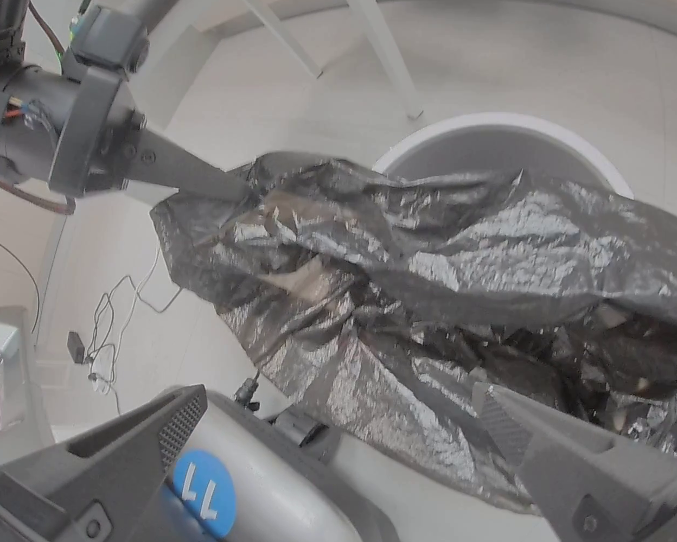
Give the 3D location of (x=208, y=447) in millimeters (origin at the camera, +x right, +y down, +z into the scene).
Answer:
(-139, 194, 262)

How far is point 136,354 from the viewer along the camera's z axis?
796 millimetres

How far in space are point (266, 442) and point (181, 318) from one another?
568mm

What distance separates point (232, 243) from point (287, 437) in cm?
30.2

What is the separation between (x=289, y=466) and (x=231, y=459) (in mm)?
62

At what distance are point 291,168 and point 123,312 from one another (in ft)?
3.552

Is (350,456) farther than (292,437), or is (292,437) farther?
(350,456)

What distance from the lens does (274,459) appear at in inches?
9.79

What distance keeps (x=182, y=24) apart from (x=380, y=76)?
0.494m

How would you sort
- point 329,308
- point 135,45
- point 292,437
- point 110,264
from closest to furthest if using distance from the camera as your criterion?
point 135,45 < point 329,308 < point 292,437 < point 110,264

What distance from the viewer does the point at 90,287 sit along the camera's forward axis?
1.095 m

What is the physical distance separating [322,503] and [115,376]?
1050 mm

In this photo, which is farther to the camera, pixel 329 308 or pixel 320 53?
pixel 320 53

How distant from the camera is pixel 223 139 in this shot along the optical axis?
0.786 meters

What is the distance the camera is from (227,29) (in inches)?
36.59

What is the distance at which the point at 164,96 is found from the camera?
3.201 ft

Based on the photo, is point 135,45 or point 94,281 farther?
point 94,281

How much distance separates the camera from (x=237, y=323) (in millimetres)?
190

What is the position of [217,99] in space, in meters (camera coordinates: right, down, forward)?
(-0.446, -0.627, 0.874)

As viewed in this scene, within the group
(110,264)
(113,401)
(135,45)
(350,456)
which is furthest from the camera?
(110,264)

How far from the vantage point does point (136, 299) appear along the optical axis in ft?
2.782

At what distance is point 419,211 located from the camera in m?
0.124

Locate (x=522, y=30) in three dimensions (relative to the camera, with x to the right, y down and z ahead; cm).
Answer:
(40.1, -50.5, 40.8)
